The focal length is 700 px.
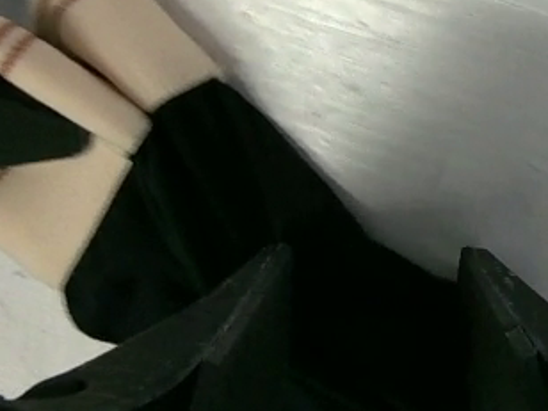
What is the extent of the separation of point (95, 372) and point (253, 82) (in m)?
0.082

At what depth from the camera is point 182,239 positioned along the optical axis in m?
0.156

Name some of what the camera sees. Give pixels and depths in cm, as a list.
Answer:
- black cloth (257, 216): 15.4 cm

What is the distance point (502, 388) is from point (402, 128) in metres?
0.057

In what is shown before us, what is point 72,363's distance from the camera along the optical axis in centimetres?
24.5

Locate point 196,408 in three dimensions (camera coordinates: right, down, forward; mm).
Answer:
(-8, 22, 81)

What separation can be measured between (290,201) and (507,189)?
4.6cm

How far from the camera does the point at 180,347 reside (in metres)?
0.092

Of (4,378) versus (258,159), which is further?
(4,378)

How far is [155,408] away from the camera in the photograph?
0.221 feet

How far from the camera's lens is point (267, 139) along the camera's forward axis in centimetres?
15.2

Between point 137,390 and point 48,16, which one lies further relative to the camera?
point 48,16

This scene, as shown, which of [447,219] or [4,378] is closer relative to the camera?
[447,219]

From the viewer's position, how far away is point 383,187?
149mm

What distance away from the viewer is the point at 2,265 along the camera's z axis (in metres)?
0.234

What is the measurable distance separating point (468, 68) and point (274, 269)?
0.172ft

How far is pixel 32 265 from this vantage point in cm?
17.3

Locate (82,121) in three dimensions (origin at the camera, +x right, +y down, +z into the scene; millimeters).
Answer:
(-37, -17, 145)
